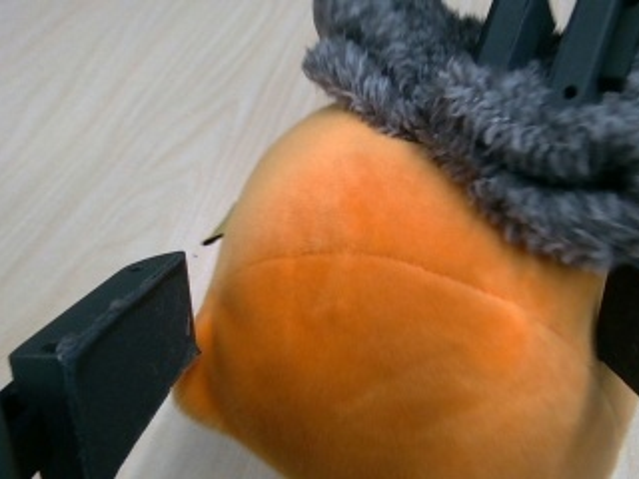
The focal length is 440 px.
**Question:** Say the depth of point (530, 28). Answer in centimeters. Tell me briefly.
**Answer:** That's 10.1 centimetres.

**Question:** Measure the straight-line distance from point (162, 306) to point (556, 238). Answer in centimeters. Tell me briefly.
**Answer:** About 7.7 centimetres, straight-line.

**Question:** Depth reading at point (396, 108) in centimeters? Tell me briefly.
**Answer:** Depth: 10.1 centimetres.

